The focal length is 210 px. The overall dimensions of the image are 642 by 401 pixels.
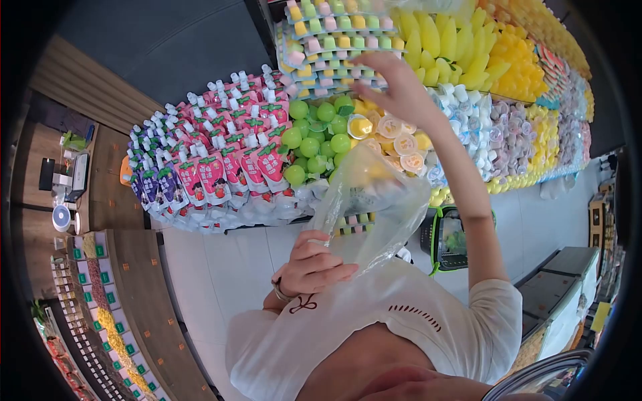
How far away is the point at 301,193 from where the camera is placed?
466mm

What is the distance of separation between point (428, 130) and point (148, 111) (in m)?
0.651

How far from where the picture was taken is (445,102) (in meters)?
0.377

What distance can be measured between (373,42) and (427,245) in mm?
1201

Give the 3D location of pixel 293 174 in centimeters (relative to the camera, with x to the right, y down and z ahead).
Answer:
(-5.9, -4.9, 45.0)

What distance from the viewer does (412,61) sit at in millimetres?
361

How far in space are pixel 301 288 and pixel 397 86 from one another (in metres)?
0.275

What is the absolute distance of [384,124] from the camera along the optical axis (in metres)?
0.421

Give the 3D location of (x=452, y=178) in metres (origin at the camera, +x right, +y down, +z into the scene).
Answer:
(0.201, -0.029, 0.264)

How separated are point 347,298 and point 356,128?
0.352 meters

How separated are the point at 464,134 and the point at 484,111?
12.2 centimetres

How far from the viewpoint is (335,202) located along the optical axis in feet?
0.888

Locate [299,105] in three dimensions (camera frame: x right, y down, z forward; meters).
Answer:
(-0.047, -0.204, 0.424)

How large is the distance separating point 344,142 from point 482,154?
0.429 meters

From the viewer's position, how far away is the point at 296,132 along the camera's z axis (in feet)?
1.410

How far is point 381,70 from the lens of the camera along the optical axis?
0.209 metres

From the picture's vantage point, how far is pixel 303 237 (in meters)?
0.256

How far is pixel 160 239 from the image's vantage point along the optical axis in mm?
1488
